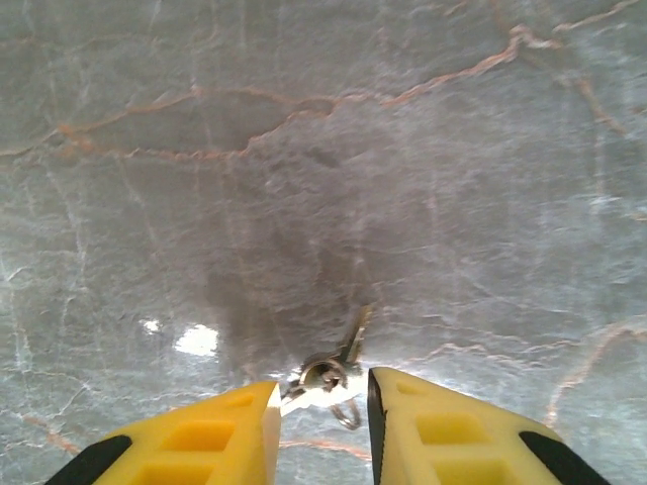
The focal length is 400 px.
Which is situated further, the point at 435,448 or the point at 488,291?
the point at 488,291

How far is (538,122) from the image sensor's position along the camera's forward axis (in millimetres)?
113

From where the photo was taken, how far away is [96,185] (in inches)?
4.25

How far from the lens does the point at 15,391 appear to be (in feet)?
0.38

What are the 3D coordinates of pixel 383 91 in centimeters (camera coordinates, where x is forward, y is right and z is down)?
(10.9, 1.8, -4.2)

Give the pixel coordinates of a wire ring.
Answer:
(329, 369)

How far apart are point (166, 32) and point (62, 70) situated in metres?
0.03

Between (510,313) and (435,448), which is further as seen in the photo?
(510,313)

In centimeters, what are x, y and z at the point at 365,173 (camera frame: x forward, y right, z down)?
(11.2, 1.3, -2.0)

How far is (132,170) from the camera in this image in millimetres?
108

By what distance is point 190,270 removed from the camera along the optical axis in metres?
0.11

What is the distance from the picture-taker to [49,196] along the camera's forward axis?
10.8cm

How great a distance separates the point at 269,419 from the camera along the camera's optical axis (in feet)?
0.27

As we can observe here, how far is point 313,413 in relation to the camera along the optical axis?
12.2cm

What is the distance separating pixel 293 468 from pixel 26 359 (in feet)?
0.28

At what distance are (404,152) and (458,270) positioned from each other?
3.8cm

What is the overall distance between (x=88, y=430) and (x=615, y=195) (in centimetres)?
17.3

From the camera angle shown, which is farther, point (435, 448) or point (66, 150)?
point (66, 150)
